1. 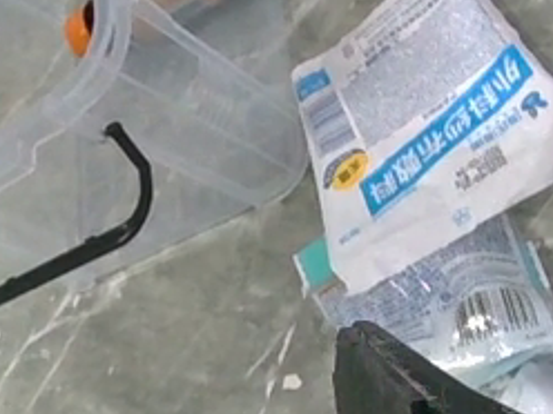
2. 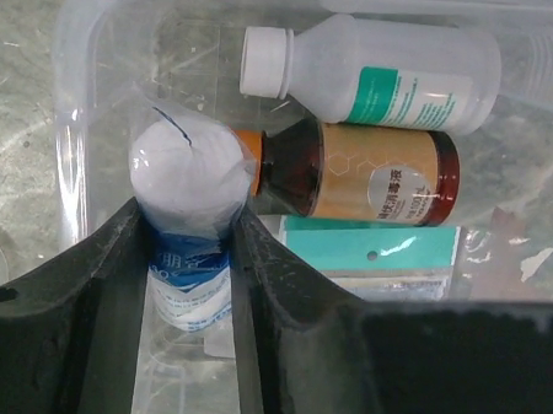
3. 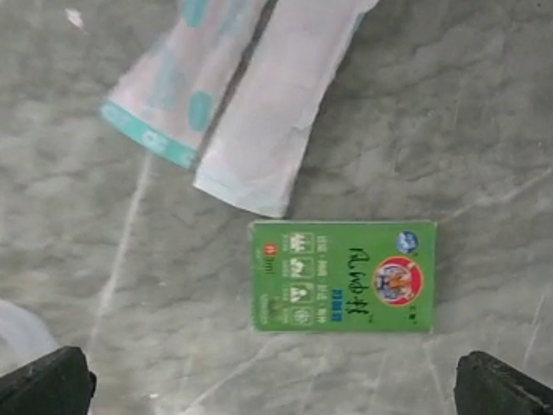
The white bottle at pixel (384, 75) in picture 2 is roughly four centimetres across.
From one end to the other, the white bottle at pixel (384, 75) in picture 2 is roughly ten centimetres.
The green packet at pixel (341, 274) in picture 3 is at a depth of twenty centimetres.
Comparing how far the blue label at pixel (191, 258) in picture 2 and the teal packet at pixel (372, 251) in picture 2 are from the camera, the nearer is the blue label.
